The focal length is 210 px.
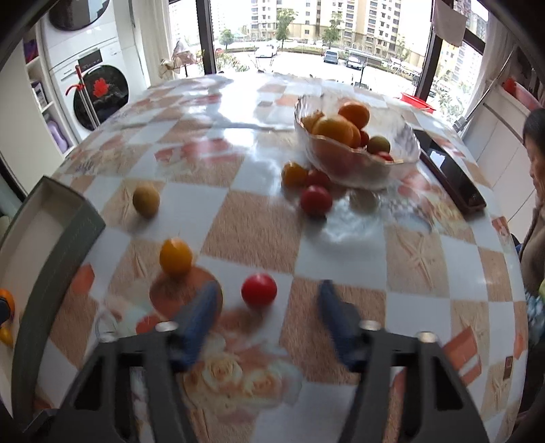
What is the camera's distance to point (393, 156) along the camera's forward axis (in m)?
0.185

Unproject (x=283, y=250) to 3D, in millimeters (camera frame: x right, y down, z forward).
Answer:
(11, 11, 139)

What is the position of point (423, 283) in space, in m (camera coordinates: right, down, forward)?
(0.116, 0.037, 0.121)

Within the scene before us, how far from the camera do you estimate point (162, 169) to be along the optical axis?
0.630 feet

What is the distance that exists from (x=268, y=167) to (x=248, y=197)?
4.1cm

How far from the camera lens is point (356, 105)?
0.174m

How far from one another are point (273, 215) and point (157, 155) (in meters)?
0.161

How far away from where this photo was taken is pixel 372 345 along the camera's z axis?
6.3cm

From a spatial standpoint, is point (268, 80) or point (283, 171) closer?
point (283, 171)

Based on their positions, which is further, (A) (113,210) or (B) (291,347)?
(A) (113,210)

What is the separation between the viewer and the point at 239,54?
197.2cm

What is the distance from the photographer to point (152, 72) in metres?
1.069

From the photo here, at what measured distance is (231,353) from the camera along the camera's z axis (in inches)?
4.07

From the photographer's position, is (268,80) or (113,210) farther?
(268,80)

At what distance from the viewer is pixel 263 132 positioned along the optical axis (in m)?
0.222

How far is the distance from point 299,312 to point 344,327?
4.4 centimetres

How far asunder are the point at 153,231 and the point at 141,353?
0.112 meters

